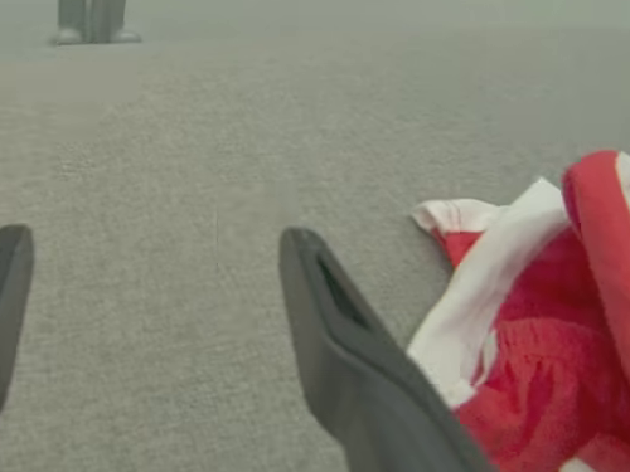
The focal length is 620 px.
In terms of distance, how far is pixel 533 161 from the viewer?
37.9 cm

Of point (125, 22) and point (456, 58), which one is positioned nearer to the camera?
point (456, 58)

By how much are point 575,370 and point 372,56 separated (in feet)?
0.997

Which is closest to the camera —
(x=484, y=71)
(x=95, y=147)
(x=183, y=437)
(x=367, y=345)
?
(x=367, y=345)

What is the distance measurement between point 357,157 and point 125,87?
136 mm

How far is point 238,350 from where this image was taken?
0.729 ft

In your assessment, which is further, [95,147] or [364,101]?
[364,101]

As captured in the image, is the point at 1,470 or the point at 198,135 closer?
the point at 1,470

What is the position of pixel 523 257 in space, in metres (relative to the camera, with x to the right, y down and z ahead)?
(0.071, 0.007, 0.248)

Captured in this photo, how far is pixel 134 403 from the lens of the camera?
0.195m

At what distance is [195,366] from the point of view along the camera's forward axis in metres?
0.212

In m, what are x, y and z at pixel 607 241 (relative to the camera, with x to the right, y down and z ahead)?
(0.085, 0.001, 0.216)

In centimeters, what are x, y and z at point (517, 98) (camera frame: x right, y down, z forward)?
(12.6, -9.0, 44.4)

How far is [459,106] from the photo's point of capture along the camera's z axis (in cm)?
41.3

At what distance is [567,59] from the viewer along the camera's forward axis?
1.754 feet

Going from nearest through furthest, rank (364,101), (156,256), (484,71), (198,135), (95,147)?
(156,256), (95,147), (198,135), (364,101), (484,71)

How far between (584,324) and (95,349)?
15.9 cm

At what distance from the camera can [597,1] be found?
3.385 feet

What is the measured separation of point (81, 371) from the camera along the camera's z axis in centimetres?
19.6

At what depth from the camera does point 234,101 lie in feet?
1.165

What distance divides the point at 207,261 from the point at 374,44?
0.957 ft

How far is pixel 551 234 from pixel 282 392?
0.367 ft

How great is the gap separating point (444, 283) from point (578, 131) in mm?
197
